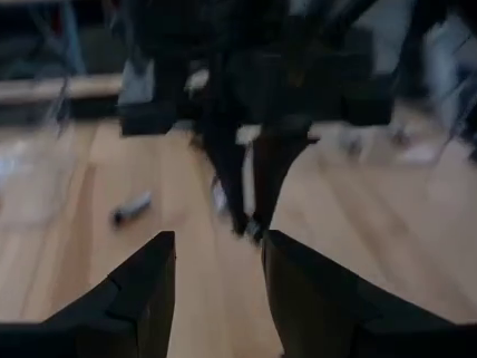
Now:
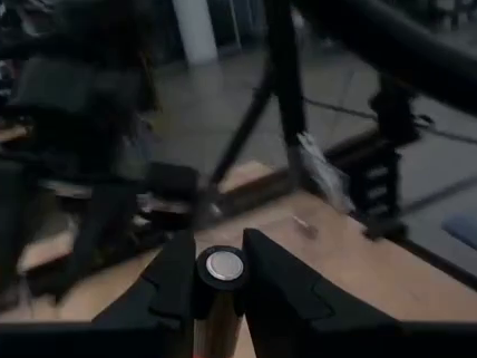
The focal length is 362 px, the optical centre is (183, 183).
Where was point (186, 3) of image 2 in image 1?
out of view
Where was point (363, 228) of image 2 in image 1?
[474, 149]
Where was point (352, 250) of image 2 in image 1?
[453, 168]
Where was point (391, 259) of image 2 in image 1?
out of view
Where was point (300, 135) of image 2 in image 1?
[433, 23]
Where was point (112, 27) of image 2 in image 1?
moved
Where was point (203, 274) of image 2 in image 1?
on the gripper
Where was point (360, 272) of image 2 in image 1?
[458, 191]
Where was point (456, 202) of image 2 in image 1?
out of view
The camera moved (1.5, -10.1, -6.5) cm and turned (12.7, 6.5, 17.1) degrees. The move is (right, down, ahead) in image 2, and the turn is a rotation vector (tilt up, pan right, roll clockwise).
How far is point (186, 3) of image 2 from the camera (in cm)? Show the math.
In image 1: out of view, so can't triangulate
Depth ≈ 468.0 cm
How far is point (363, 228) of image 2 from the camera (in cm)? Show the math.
In image 1: (474, 149)
Lens distortion: too large to triangulate
Depth ≈ 53.7 cm
